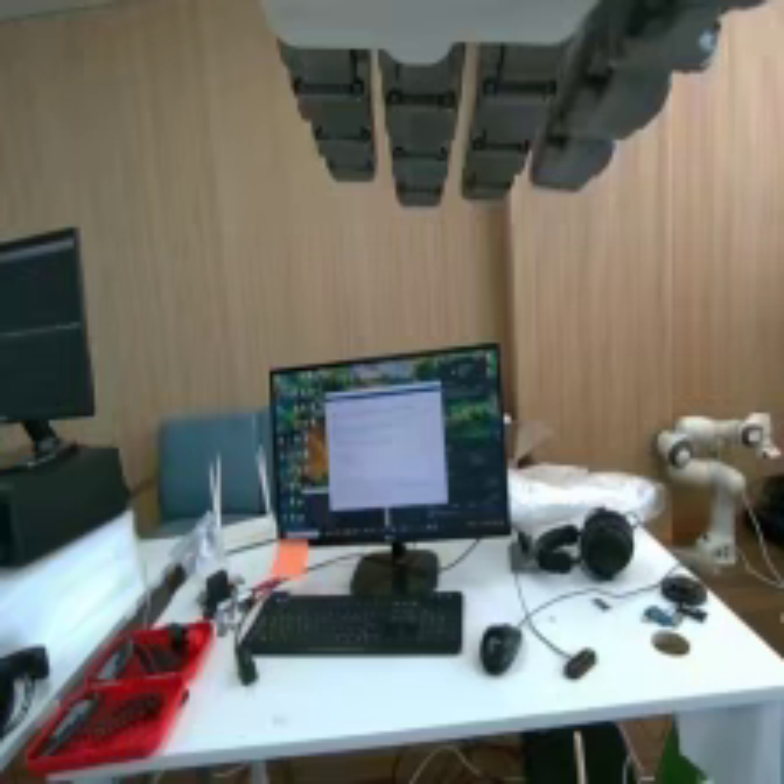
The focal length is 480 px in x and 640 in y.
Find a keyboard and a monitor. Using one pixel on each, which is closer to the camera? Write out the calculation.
Keyboard: at (358, 621), depth: about 98.2 cm
Monitor: at (390, 446), depth: about 109.9 cm
Compare the depths: 98.2 < 109.9
Closer: keyboard
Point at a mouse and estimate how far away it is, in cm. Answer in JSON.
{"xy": [502, 649], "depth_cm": 83.2}
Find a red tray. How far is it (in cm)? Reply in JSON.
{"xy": [120, 719], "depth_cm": 81.1}
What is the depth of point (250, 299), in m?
2.689
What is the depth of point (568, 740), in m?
1.064
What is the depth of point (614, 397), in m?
2.551
